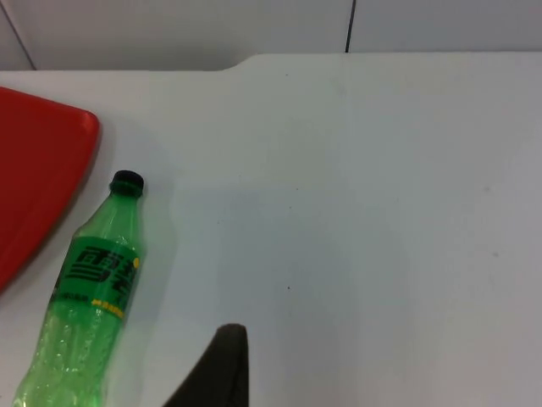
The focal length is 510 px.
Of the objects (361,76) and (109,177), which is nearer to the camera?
(109,177)

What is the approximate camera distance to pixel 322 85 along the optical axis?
2.025ft

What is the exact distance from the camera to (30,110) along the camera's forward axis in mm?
586

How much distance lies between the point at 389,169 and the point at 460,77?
16.5cm

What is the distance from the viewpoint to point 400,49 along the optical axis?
2.096ft

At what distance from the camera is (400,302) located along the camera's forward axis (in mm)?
475

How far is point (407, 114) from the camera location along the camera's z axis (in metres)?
0.59

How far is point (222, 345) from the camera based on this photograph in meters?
0.10

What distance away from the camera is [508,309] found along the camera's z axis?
47.1 cm

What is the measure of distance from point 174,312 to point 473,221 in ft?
1.00

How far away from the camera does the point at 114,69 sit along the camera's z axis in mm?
670

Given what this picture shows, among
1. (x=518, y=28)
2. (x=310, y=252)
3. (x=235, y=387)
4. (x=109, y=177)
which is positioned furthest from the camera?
(x=518, y=28)

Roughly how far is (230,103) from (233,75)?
0.04m

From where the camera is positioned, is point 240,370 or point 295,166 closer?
point 240,370

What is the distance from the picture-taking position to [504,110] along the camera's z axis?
0.59 m

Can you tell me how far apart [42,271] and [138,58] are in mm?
303

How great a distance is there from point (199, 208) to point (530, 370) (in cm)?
33.8

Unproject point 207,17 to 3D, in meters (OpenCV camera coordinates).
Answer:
(-0.072, -0.232, 0.600)

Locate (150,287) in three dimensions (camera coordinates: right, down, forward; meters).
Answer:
(-0.113, 0.065, 0.487)

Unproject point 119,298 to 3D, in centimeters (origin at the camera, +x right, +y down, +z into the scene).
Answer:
(-12.7, 6.8, 43.9)

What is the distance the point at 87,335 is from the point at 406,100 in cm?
42.5

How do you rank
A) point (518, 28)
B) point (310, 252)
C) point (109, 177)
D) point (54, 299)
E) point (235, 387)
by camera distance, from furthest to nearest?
point (518, 28) → point (109, 177) → point (310, 252) → point (54, 299) → point (235, 387)

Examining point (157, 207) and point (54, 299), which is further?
point (157, 207)
